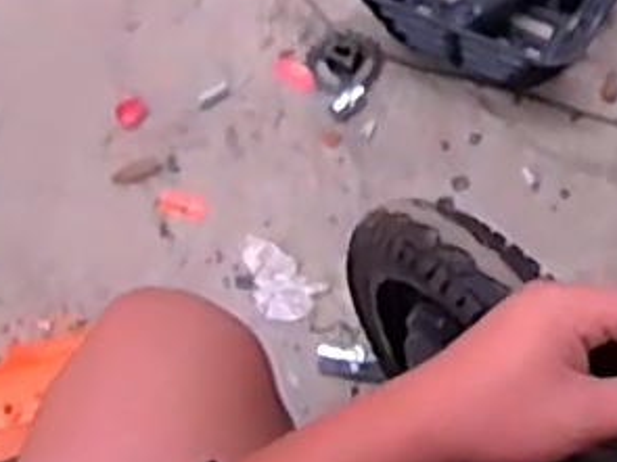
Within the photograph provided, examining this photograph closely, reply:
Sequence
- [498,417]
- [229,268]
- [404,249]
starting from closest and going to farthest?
[498,417] → [404,249] → [229,268]

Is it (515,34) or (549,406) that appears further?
(515,34)

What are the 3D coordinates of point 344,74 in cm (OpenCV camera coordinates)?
(3.9, -17.3, 137.6)

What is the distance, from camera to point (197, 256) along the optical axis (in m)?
1.293

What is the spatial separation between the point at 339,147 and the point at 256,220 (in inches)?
4.84

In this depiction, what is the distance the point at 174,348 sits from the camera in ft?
2.071

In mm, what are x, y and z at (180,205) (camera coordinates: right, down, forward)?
(-135, -26, 1312)

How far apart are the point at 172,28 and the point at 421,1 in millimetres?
288

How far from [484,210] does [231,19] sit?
37.6 cm

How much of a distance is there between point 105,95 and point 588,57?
53.3cm

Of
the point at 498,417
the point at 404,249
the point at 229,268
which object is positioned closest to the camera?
the point at 498,417

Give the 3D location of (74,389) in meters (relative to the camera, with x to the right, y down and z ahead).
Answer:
(-0.120, 0.081, 0.631)

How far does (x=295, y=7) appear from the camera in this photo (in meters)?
1.435

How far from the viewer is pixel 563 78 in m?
1.362

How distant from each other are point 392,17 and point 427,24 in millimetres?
41

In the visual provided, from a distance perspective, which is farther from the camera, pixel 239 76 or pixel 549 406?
pixel 239 76

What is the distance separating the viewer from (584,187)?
1304 mm

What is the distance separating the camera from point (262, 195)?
1314 mm

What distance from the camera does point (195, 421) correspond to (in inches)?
24.86

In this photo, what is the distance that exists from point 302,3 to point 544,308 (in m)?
0.949

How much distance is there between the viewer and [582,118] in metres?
1.353

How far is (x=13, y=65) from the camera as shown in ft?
4.599

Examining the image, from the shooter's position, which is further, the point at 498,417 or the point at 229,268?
the point at 229,268
